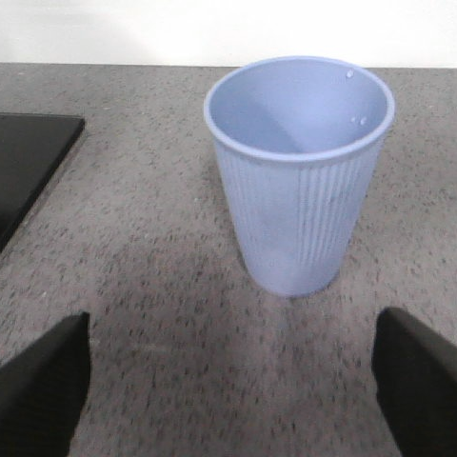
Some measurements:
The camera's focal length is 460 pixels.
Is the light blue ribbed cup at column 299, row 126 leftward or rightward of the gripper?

Right

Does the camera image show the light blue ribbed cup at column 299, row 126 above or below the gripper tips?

Above

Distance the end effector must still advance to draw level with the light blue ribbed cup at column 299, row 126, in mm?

159 mm

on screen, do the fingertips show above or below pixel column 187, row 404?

Above

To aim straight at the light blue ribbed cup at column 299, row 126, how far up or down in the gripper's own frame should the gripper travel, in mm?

Up: 28 mm

